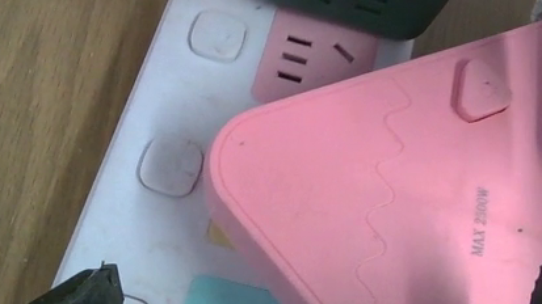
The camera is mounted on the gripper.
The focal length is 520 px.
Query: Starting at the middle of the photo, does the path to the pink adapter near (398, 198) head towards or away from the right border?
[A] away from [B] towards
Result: [B] towards
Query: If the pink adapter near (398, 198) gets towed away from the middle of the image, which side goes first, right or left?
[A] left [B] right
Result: [B] right
